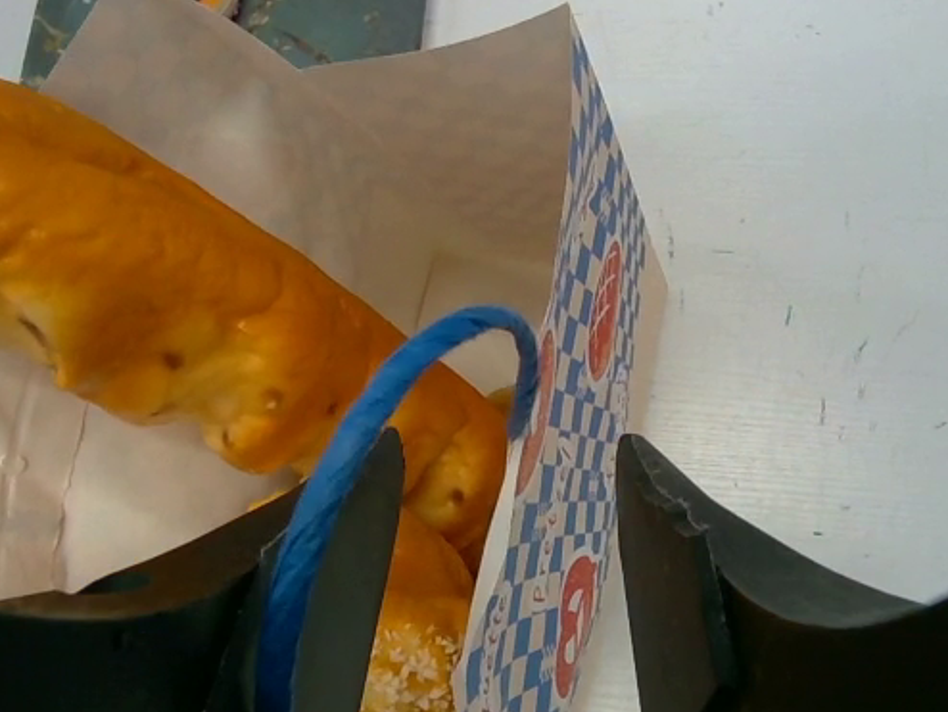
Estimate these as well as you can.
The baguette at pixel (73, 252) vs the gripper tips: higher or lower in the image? The baguette at pixel (73, 252) is higher in the image.
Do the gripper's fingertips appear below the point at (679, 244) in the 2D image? Yep.
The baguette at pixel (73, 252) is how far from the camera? Seen from the camera, the baguette at pixel (73, 252) lies at a depth of 18.2 centimeters.
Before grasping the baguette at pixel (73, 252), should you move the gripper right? nope
